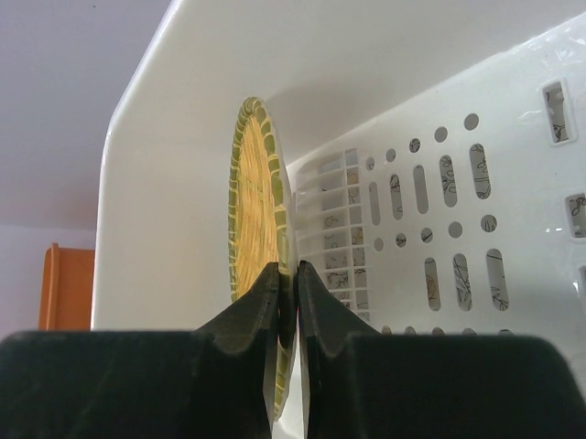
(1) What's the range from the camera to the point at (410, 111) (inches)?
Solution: 9.0in
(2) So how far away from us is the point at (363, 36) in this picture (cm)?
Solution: 17.8cm
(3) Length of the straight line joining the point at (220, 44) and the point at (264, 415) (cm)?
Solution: 17.6cm
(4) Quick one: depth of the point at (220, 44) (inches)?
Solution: 7.2in
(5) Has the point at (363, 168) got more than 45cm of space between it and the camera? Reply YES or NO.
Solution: NO
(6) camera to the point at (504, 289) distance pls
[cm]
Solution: 17.5cm
